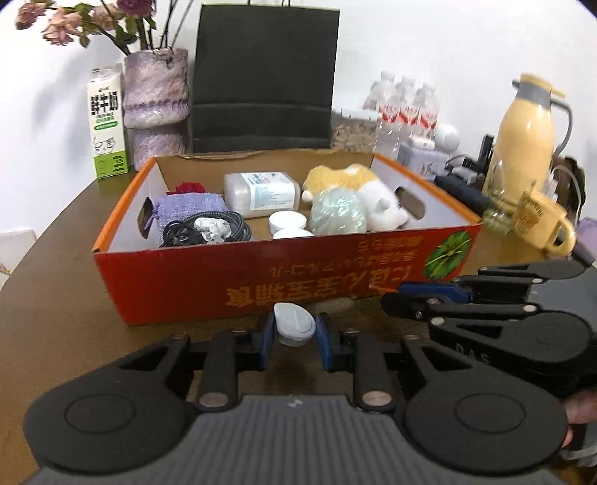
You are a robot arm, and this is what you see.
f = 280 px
Operator: How much distance separates the camera from the white bottle located at 261,194? Round it. Use a full sentence.
Robot: Looking through the camera, the white bottle located at 261,194 is about 12 inches away.
Operator: How far away does the purple vase located at 155,101 sit from the point where this was shot? Round it. Use a full sentence.
Robot: Relative to the camera, the purple vase located at 155,101 sits at a depth of 15 inches.
Operator: Compute the depth of the orange cardboard box located at 209,287 in camera coordinates. Round it. Use a full sentence.
Robot: Relative to the camera, the orange cardboard box located at 209,287 sits at a depth of 7 inches.
Operator: Compute the depth of the plush toy located at 373,202 in camera coordinates. Round it. Use a full sentence.
Robot: In this image, the depth of the plush toy located at 373,202 is roughly 12 inches.
Operator: Say whether pixel 479,315 is located less than 2.8 inches from the camera that shot this.
Robot: No.
Operator: Can you tell how far the black paper bag located at 261,75 is from the camera? Round it. Use a full sentence.
Robot: The depth of the black paper bag located at 261,75 is 16 inches.
Operator: So which is further, the milk carton located at 106,123 or the purple pouch located at 187,209? Use a full sentence.
Robot: Depth comparison of the milk carton located at 106,123 and the purple pouch located at 187,209: the farther is the milk carton.
Operator: How far would I have to move to get from pixel 369,236 to the shiny ball located at 336,216 in a straight line? Round it. Use a full sentence.
Robot: From pixel 369,236 to the shiny ball located at 336,216 it is 4 inches.
